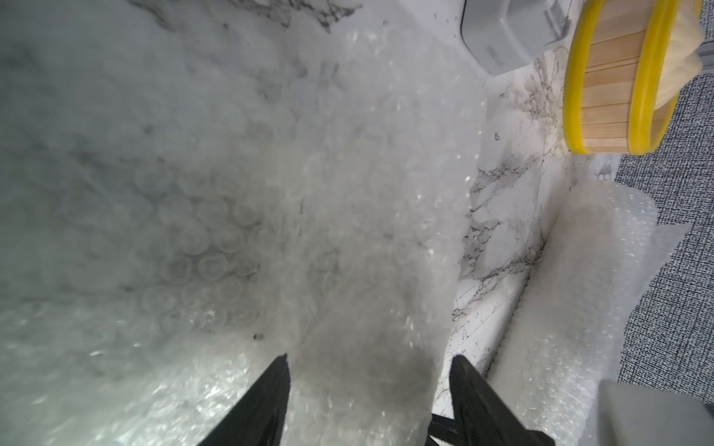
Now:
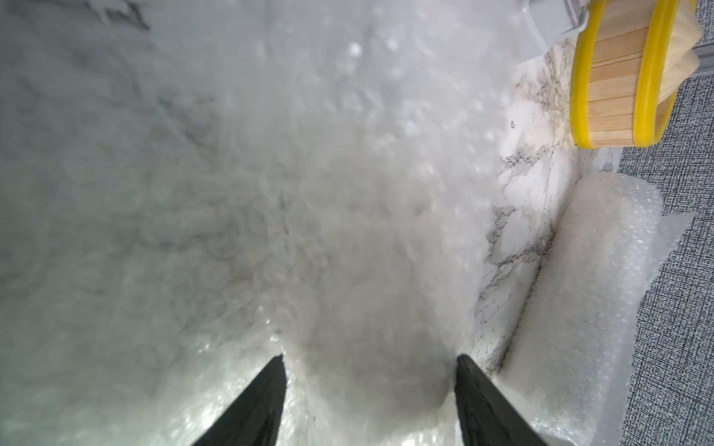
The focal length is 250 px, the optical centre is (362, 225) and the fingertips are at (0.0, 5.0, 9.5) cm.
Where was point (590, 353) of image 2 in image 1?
[573, 370]
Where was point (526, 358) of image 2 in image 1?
[509, 372]
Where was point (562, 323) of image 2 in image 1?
[547, 338]
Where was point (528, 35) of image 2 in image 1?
[509, 48]
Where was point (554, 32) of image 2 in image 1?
[536, 44]
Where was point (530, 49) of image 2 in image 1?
[514, 60]
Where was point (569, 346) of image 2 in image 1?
[552, 362]
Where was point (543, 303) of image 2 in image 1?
[530, 315]
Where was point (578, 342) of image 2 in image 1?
[561, 358]
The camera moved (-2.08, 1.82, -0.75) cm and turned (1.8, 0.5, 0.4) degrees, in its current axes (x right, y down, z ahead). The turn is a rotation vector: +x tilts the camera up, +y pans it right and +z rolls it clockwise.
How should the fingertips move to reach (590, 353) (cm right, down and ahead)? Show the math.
Match in image 1: (573, 370)
Lens distortion: small
Without the rotation = (573, 370) rotated by (-1.8, -0.5, -0.4) degrees = (574, 378)
Parallax in y = 378 - 353 = 25 px
Pixels from centre = 378 - 225 = 153 px
Depth = (focal length * move down - pixels from centre * move ahead) / parallax = (250 * 1.82 - 153 * (-0.75)) / 25 = (455 - (-114.75)) / 25 = 569.75 / 25 = 22.8 cm
Right of the camera ~ 20.8 cm
Down from the camera ~ 10.9 cm
Offset = (right, down, depth) - fingertips = (20.8, 10.9, 22.8) - (0.0, 5.0, 9.5) = (20.8, 5.9, 13.3) cm
Would closing now pinch that exact spot? no
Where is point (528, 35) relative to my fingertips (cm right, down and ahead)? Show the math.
Match in image 1: (509, 48)
Lens distortion: small
Without the rotation = (509, 48) rotated by (-1.8, -0.5, -0.4) degrees = (502, 59)
Parallax in x = 502 - 528 = -26 px
Pixels from centre = 502 - 362 = 140 px
Depth = (focal length * move right - pixels from centre * move ahead) / parallax = (250 * (-2.08) - 140 * (-0.75)) / (-26) = (-520 - (-105)) / (-26) = -415 / (-26) = 16.0 cm
Right of the camera ~ 10.6 cm
Down from the camera ~ -11.5 cm
Offset = (right, down, depth) - fingertips = (10.6, -11.5, 16.0) - (0.0, 5.0, 9.5) = (10.6, -16.5, 6.5) cm
Would closing now pinch that exact spot? no
